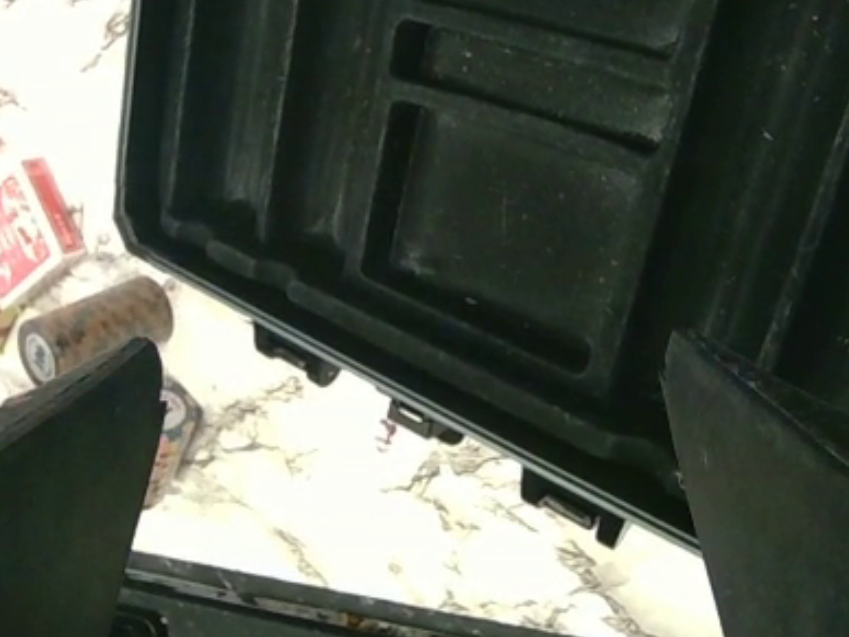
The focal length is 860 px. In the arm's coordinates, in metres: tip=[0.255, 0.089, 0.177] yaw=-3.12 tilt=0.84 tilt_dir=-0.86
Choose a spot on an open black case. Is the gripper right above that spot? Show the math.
Open black case: pixel (615, 145)
Going straight down, the gripper lands at: (700, 203)
Offset right in the picture ≈ -0.026 m
Offset up in the picture ≈ 0.017 m
Picture right, in the arm's axes = (cos(yaw), sin(yaw)) = (cos(-3.12), sin(-3.12)) = (-1.000, -0.022)
Picture up, in the arm's axes = (-sin(yaw), cos(yaw)) = (0.022, -1.000)
Move = offset right · picture right + offset up · picture up = -0.026 · (-1.000, -0.022) + 0.017 · (0.022, -1.000) = (0.026, -0.016) m
Goal = tip + move = (0.255, 0.089) + (0.026, -0.016) = (0.281, 0.073) m
Length of the move = √(0.026² + (-0.016)²) = 0.031 m
Lined up (within 0.02 m)? 0.031 ≥ 0.02, so no
